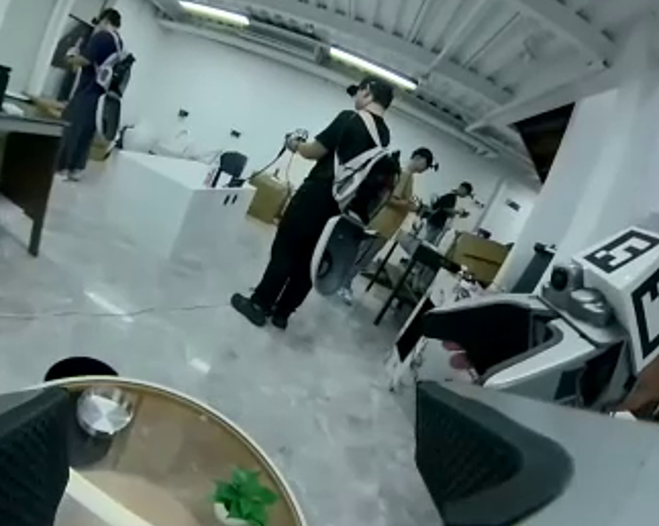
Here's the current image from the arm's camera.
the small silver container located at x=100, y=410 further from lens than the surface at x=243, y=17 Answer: No
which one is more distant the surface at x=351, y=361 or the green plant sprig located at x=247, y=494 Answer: The surface at x=351, y=361
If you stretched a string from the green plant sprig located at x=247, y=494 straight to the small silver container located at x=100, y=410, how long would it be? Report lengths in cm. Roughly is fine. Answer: 29 cm
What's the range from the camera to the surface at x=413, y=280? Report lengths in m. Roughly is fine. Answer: 3.45 m
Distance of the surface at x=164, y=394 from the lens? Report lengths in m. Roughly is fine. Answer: 0.57 m
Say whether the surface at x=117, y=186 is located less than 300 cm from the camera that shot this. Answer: Yes
